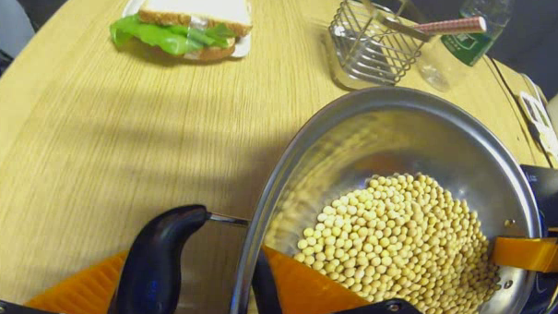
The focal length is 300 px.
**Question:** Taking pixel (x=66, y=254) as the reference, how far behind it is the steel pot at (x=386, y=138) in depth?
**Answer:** around 66 mm

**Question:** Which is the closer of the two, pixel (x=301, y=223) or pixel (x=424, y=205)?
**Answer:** pixel (x=301, y=223)

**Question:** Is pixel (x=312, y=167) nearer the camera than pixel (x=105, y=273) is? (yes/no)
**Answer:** no

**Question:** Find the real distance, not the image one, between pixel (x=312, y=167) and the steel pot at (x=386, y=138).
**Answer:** around 72 mm

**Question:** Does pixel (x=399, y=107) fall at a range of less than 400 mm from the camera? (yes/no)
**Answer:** yes

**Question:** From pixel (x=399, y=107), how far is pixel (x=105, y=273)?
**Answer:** around 201 mm

